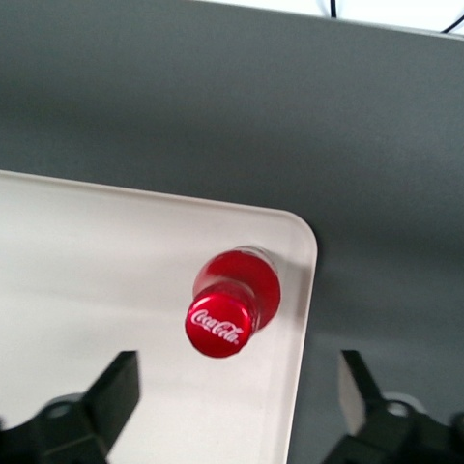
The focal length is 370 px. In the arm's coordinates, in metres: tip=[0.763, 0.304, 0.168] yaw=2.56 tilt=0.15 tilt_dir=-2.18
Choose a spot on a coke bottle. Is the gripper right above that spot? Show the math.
Coke bottle: at (231, 307)
Going straight down, the gripper lands at: (238, 346)
Gap right in the picture: about -0.003 m
Gap up in the picture: about 0.019 m
Picture right, in the arm's axes = (cos(yaw), sin(yaw)) = (cos(2.56), sin(2.56)) = (-0.836, 0.549)
Picture up, in the arm's axes = (-sin(yaw), cos(yaw)) = (-0.549, -0.836)
Move = gap right * picture right + gap up * picture up = -0.003 * (-0.836, 0.549) + 0.019 * (-0.549, -0.836) = (-0.008, -0.018) m
Target = tip + move = (0.763, 0.304) + (-0.008, -0.018) = (0.755, 0.286) m
Length of the move = sqrt((-0.008)^2 + (-0.018)^2) = 0.01970 m
Lined up (within 0.02 m)? 0.01970 < 0.02, so yes
